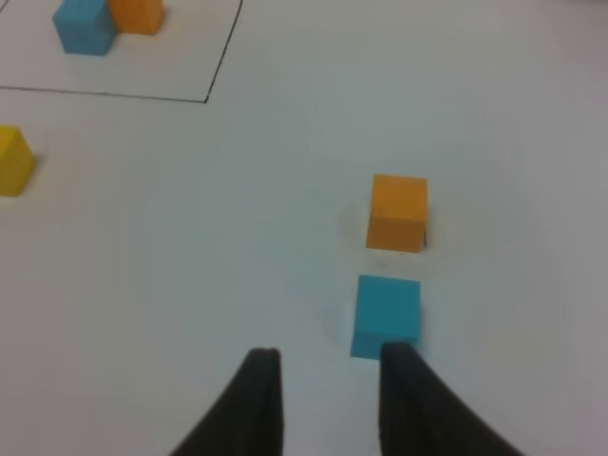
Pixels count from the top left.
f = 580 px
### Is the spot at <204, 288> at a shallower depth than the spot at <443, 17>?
yes

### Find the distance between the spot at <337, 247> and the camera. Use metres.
0.438 m or so.

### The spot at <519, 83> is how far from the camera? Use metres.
I'd estimate 0.563 m.

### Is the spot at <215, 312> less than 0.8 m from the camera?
yes

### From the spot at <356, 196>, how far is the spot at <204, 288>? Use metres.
Estimated: 0.145 m.

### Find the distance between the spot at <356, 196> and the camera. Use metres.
The spot at <356, 196> sits about 0.470 m away.

